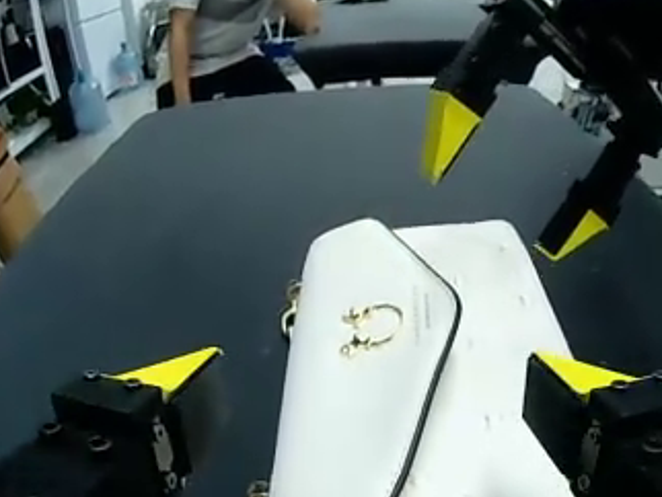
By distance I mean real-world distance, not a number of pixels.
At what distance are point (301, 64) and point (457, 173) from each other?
75.7 cm

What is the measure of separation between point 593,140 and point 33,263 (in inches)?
26.52

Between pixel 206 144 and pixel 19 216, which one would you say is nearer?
pixel 206 144

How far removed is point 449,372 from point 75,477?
6.24 inches

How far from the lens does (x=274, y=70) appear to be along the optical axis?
1438mm

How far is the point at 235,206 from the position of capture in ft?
1.388

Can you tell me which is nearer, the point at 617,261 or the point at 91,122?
the point at 617,261

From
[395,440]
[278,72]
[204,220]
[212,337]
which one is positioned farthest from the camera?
[278,72]

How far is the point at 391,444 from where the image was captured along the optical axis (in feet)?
0.497

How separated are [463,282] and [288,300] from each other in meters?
0.134

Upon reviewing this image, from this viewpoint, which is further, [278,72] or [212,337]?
[278,72]

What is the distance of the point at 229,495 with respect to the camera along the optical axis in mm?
199

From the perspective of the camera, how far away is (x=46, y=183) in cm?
247.4

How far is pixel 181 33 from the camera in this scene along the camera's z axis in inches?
46.27

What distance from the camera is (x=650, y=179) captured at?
151.5 centimetres

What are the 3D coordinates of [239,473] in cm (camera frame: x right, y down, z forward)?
(-5.1, 12.2, 21.0)

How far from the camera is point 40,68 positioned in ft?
9.453

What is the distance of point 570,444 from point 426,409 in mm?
87

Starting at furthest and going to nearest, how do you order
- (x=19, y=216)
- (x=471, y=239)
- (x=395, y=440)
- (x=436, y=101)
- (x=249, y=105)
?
(x=19, y=216)
(x=249, y=105)
(x=471, y=239)
(x=436, y=101)
(x=395, y=440)

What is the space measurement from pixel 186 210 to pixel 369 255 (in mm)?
249

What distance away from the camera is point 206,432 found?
0.320 ft

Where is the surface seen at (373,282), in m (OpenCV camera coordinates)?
(0.022, 0.018, 0.230)

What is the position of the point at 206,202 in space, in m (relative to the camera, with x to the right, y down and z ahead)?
(-0.129, -0.046, 0.437)
